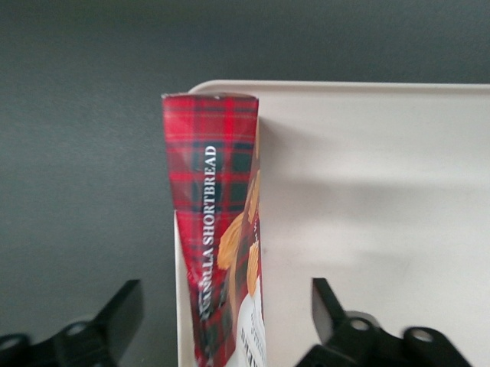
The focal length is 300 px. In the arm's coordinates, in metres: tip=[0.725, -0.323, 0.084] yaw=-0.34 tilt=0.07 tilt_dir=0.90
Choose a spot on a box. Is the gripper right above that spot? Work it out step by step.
Box: pixel (218, 253)
Where the gripper would land: (225, 282)
Gap right in the picture: about -0.001 m
Gap up in the picture: about 0.028 m
Picture right, in the arm's axes = (cos(yaw), sin(yaw)) = (cos(-0.34), sin(-0.34)) = (0.943, -0.333)
Picture up, in the arm's axes = (-sin(yaw), cos(yaw)) = (0.333, 0.943)
Move = gap right * picture right + gap up * picture up = -0.001 * (0.943, -0.333) + 0.028 * (0.333, 0.943) = (0.008, 0.027) m
Goal = tip + move = (0.725, -0.323) + (0.008, 0.027) = (0.733, -0.296) m
Length of the move = sqrt(0.008^2 + 0.027^2) = 0.028 m
Lined up (within 0.02 m)? 0.028 >= 0.02, so no
